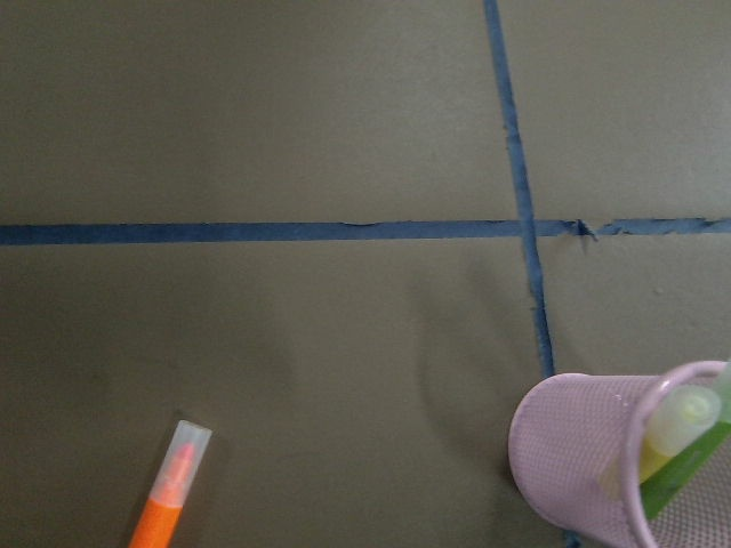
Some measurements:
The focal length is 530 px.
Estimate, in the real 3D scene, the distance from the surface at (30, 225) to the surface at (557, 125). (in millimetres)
301 millimetres
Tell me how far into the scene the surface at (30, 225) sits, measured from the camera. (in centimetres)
25.7 centimetres
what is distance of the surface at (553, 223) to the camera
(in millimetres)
317 millimetres
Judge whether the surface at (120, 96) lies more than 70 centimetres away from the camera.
no
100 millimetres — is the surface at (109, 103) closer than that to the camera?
no
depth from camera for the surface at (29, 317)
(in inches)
9.8 inches
